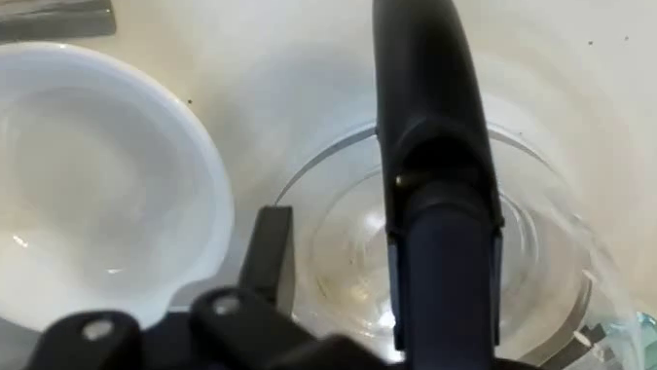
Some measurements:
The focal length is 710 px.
what's the real distance the white bowl @ column 62, row 179 to the surface at column 158, row 116
A) 11.2 cm
B) 19.8 cm
C) 35.1 cm
D) 6.3 cm
D)
what's the real distance the surface at column 67, row 38 to the surface at column 613, row 195
A) 24.9 cm
B) 234.3 cm
C) 52.5 cm
D) 110.9 cm
A)
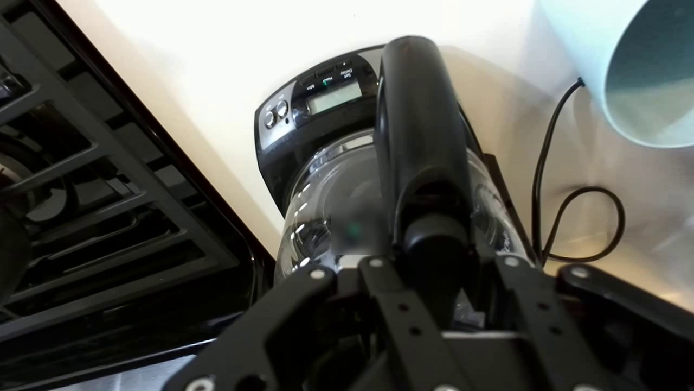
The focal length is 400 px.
what's the real distance the handle @ column 423, row 120 to the little control display @ column 334, row 98
A) 12.4 cm
B) 18.2 cm
C) 8.4 cm
A)
what's the real distance the surface at column 557, row 284 to the surface at column 406, row 359
A) 4.3 cm
B) 6.6 cm
B)
